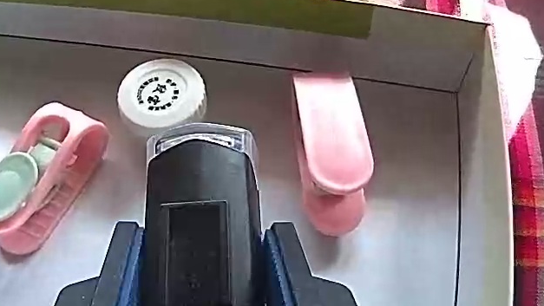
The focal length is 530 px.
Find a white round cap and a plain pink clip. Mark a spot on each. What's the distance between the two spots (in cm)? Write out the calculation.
White round cap: pixel (161, 93), depth: about 16.1 cm
Plain pink clip: pixel (330, 145), depth: about 13.7 cm
Difference in the image plane: about 4.8 cm
Depth difference = 16.1 - 13.7 = 2.4 cm
Straight-line distance = sqrt(difference in the image plane^2 + depth difference^2) = sqrt(4.8^2 + 2.4^2) = 5.4 cm
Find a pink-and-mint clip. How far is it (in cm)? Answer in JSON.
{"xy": [38, 179], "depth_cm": 14.5}
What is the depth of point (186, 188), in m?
0.115
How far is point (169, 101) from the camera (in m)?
0.157
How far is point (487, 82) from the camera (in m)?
0.139
